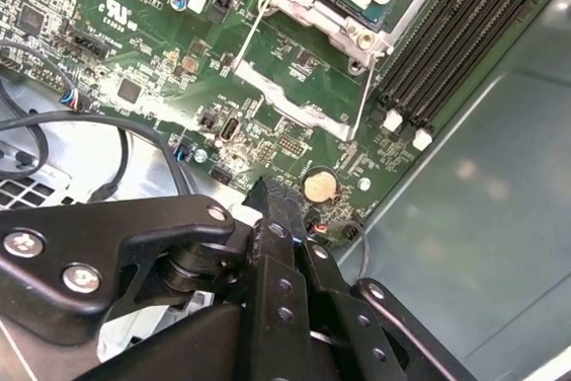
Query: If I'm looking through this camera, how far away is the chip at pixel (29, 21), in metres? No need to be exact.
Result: 0.21 metres
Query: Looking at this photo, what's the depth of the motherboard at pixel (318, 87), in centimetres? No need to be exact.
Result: 22 centimetres
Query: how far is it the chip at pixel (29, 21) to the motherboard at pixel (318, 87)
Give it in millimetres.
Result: 155 millimetres
